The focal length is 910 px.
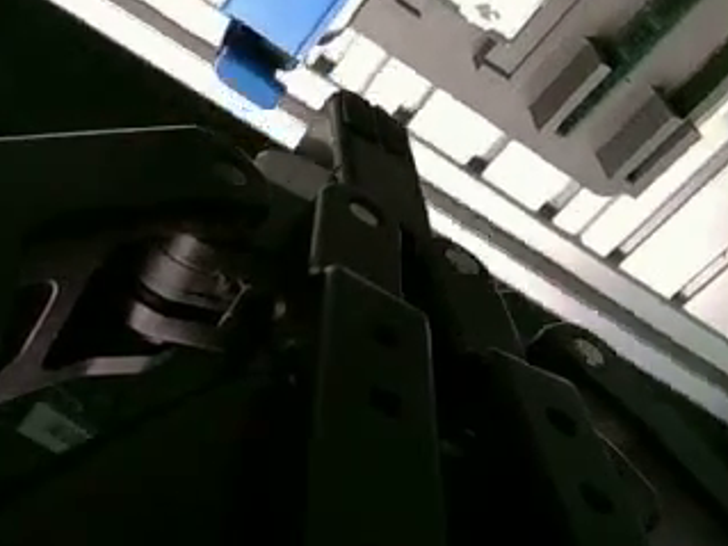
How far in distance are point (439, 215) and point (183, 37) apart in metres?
0.136

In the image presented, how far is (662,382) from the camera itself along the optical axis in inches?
18.36

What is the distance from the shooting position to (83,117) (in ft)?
4.198

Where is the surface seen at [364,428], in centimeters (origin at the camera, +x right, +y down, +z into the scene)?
(0.0, 1.4, 8.2)

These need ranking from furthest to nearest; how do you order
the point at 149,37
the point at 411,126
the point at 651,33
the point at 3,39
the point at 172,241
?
the point at 3,39 → the point at 411,126 → the point at 149,37 → the point at 651,33 → the point at 172,241

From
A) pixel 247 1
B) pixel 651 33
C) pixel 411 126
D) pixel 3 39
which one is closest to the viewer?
pixel 247 1

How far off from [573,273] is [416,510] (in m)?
0.364

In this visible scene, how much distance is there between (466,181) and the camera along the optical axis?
399 millimetres

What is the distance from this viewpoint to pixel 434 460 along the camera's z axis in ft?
0.278

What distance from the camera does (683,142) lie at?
0.354m

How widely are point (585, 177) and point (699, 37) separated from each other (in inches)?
2.77

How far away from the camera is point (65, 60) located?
122.8cm

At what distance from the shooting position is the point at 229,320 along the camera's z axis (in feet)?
0.372

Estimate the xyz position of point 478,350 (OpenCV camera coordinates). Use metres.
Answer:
(0.013, 0.009, 0.112)

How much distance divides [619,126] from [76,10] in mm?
224

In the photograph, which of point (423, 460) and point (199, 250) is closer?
point (423, 460)

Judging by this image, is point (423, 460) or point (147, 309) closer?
point (423, 460)

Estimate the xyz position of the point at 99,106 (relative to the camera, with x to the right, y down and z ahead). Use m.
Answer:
(-0.384, -0.242, 1.268)

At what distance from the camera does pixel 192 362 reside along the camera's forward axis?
110 mm

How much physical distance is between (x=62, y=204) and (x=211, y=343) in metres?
0.029

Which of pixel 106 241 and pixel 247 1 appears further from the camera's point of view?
pixel 247 1

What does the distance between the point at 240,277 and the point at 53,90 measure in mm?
1247

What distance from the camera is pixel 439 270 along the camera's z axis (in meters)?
0.128
